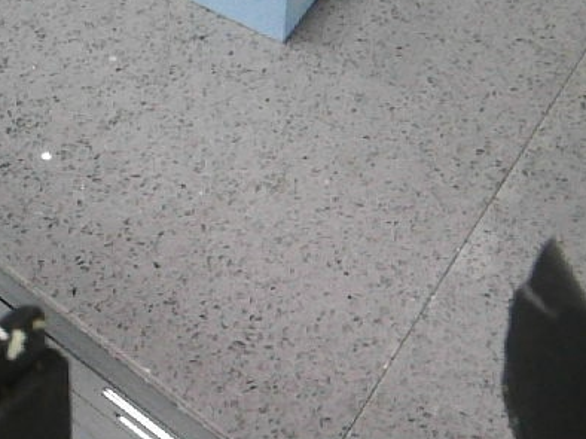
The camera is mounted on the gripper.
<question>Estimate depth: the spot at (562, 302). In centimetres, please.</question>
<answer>Approximately 11.2 centimetres.</answer>
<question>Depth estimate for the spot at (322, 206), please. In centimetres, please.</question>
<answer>Approximately 33.3 centimetres.</answer>
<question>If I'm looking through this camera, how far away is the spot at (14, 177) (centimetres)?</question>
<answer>Approximately 32.7 centimetres.</answer>
